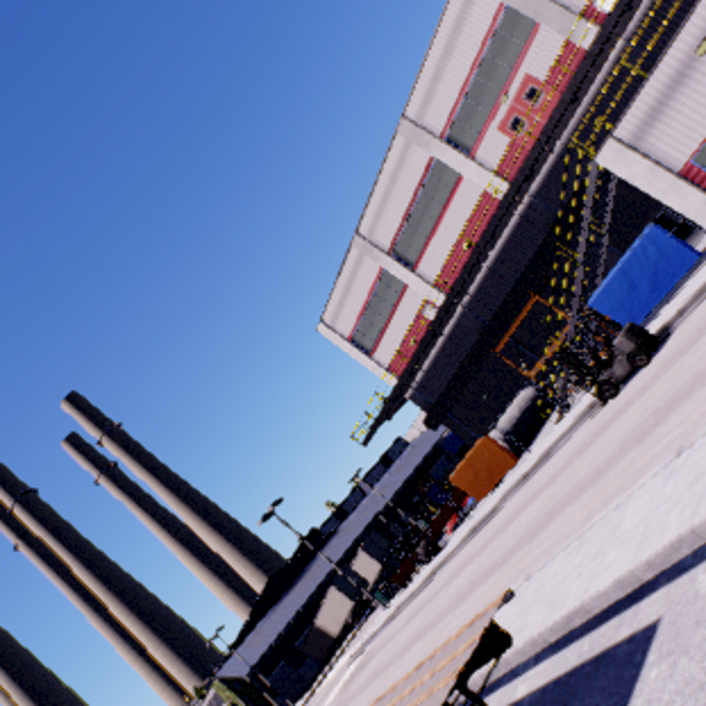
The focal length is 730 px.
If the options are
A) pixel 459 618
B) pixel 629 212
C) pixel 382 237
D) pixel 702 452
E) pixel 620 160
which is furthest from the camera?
pixel 382 237

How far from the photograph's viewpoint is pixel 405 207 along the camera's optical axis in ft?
133

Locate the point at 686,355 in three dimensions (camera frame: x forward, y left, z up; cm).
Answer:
(1842, -809, -6)

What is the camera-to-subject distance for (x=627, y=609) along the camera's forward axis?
10.5 meters

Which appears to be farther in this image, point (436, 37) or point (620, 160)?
point (436, 37)

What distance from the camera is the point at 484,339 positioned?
4073 cm

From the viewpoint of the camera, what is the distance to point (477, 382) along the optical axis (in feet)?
146

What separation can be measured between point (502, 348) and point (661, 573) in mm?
31963

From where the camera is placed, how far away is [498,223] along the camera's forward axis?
118ft

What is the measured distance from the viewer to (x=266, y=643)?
71.4 m

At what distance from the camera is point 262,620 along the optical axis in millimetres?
77737

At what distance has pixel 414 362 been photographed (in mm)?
41905

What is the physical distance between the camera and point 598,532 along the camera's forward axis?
1280cm

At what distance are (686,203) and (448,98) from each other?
15.1 metres

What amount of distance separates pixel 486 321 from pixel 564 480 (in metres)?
20.6

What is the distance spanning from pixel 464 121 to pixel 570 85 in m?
7.64

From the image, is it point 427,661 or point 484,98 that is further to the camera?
point 484,98

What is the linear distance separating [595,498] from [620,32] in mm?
21884

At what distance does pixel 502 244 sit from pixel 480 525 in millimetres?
14565

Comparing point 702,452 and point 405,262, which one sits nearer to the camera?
point 702,452

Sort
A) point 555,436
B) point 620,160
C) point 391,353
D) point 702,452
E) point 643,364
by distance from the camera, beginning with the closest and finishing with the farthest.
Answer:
point 702,452, point 643,364, point 620,160, point 555,436, point 391,353

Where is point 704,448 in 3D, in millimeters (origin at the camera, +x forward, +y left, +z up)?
(10740, -4970, -1362)

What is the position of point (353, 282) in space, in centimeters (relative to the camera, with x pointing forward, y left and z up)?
(4582, 12, 441)
